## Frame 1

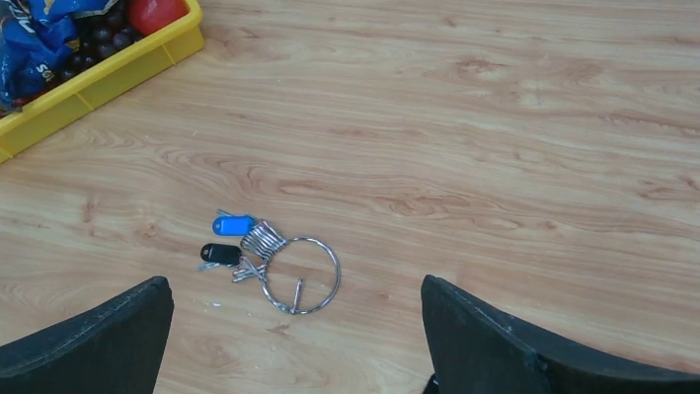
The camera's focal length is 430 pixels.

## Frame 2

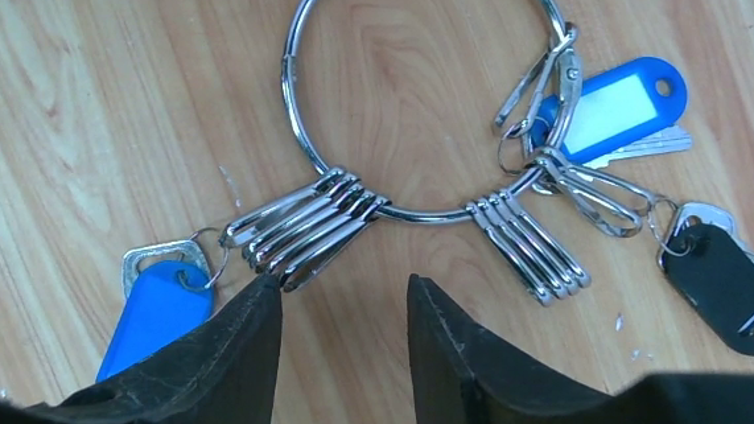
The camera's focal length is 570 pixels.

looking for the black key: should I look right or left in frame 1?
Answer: left
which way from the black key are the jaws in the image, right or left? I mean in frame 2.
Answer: left
